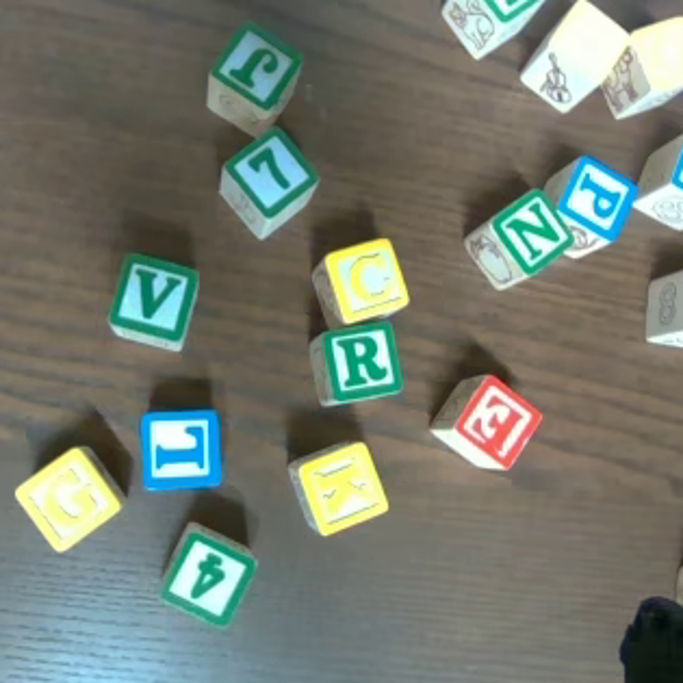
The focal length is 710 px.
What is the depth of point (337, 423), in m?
0.317
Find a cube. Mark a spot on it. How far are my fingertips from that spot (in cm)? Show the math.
Where the fingertips would meet: at (268, 641), depth ≈ 9.5 cm
Cube: at (265, 174), depth ≈ 28.9 cm
Forward = object depth - fingertip depth = 28.9 - 9.5 = 19.4 cm
Right of the fingertips ≈ -0.3 cm
Down from the fingertips ≈ -12.3 cm
Straight-line distance = √(forward² + right² + down²) = √(19.4² + (-0.3)² + (-12.3)²) = 23.0 cm
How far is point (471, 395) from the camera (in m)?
0.294
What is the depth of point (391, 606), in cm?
31.4
